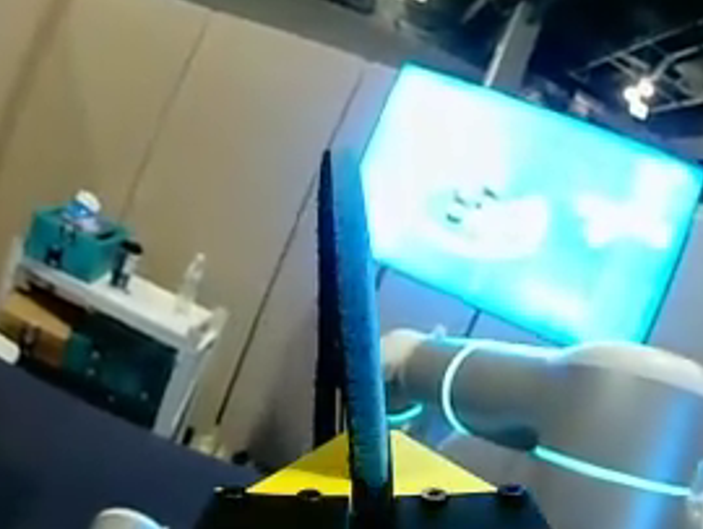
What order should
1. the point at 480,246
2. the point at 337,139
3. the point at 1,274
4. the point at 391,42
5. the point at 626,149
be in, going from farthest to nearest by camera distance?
the point at 391,42
the point at 1,274
the point at 337,139
the point at 480,246
the point at 626,149

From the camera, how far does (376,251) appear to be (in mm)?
1774

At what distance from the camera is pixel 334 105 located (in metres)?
2.221

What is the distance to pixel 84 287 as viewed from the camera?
5.679 ft

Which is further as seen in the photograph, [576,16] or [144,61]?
[576,16]

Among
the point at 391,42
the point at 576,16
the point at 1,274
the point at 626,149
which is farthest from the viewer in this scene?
the point at 391,42

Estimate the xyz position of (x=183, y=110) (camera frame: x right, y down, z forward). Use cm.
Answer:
(-75.8, -67.6, 231.7)

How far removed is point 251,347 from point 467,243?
3.593 feet

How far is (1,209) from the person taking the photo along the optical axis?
240.6cm

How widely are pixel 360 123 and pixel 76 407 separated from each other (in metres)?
1.625

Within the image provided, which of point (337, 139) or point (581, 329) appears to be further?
point (337, 139)

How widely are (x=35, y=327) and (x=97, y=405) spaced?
36.2 cm

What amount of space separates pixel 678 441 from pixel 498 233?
4.414 ft

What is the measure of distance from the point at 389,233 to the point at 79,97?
5.624 ft

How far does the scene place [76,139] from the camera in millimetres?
2369

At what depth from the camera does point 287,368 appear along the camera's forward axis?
89.86 inches

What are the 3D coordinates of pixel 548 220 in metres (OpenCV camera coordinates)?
(0.577, -0.125, 1.544)

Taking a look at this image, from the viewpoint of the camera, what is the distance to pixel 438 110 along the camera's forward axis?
168.4 centimetres

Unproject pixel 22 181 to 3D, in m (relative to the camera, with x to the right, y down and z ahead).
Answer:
(-1.662, -0.387, 2.393)

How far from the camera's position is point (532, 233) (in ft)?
5.139

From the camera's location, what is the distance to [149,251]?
7.760ft

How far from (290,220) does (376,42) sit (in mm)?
5755

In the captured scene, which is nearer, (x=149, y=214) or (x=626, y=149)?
(x=626, y=149)
